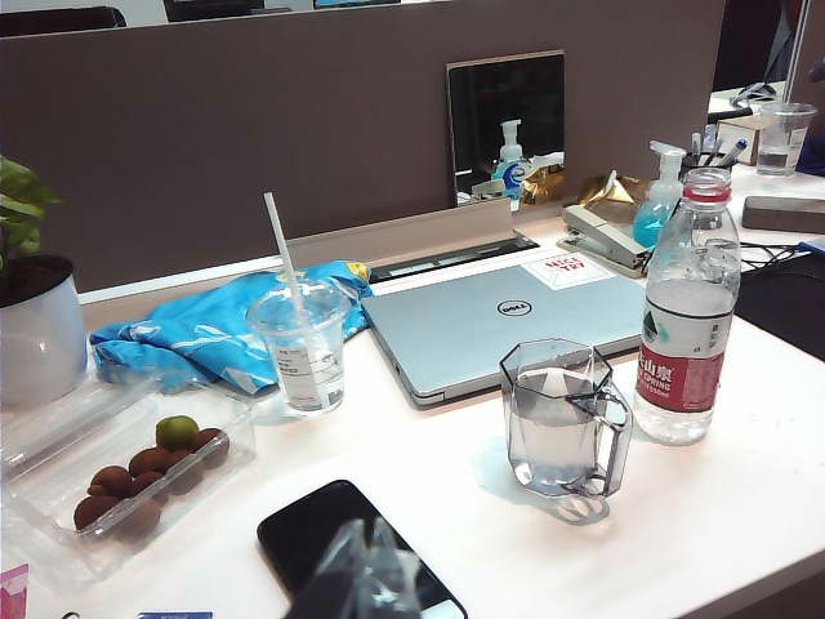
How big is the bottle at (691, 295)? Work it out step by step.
True size ≈ 22.7 cm
Edge pixels: (674, 444), (706, 167)
Size in pixels = √((706 − 674)² + (444 − 167)²) = 279 px
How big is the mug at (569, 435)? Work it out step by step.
True size ≈ 11.8 cm
Edge pixels: (561, 339), (574, 493)
Size in pixels = √((574 − 561)² + (493 − 339)²) = 155 px
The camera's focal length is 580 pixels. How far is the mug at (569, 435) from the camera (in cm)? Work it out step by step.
Distance from the camera = focal length × true size / size in pixels = 580 × 11.8 / 155 = 44.2 cm
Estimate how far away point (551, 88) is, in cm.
92.5
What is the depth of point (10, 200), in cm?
54.8
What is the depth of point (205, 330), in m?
0.654
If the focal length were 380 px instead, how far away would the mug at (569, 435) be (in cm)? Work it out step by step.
Distance from the camera = focal length × true size / size in pixels = 380 × 11.8 / 155 = 28.9 cm
